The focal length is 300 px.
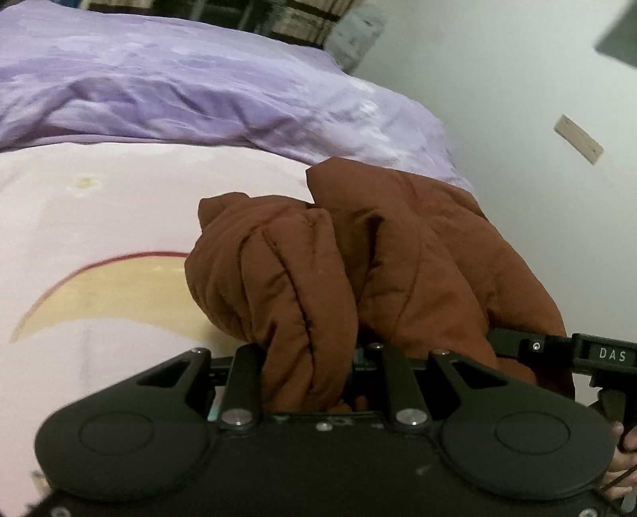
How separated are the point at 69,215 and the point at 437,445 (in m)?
0.386

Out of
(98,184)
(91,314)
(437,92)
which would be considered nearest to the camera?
(91,314)

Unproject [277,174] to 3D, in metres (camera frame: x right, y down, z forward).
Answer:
(-0.069, -0.130, 0.427)

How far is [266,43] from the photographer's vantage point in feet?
3.803

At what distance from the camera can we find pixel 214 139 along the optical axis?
429 mm

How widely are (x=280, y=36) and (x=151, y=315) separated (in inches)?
90.55

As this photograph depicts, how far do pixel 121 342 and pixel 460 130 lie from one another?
160.8cm

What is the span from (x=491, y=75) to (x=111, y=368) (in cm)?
171.8

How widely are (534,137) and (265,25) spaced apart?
7.135 feet

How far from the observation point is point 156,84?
36.6 cm

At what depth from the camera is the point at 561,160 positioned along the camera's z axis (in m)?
0.903

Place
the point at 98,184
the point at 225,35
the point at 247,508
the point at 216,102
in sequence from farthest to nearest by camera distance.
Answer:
1. the point at 225,35
2. the point at 216,102
3. the point at 98,184
4. the point at 247,508

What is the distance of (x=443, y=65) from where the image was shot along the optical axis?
4.422ft

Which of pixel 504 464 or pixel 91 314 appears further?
pixel 91 314

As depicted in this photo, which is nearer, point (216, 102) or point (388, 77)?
point (216, 102)

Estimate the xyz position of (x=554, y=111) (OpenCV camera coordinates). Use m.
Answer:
(1.006, -0.658, 0.887)

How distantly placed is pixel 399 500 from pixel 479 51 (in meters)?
1.800

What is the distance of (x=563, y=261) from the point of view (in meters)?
0.934

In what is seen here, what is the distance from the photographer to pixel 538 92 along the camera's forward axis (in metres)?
0.931

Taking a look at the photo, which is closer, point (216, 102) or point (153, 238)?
point (153, 238)

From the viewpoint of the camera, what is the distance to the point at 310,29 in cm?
176.8

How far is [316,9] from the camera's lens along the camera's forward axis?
64.68 inches

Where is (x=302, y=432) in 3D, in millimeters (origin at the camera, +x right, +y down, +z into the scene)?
(-5, 36, 56)
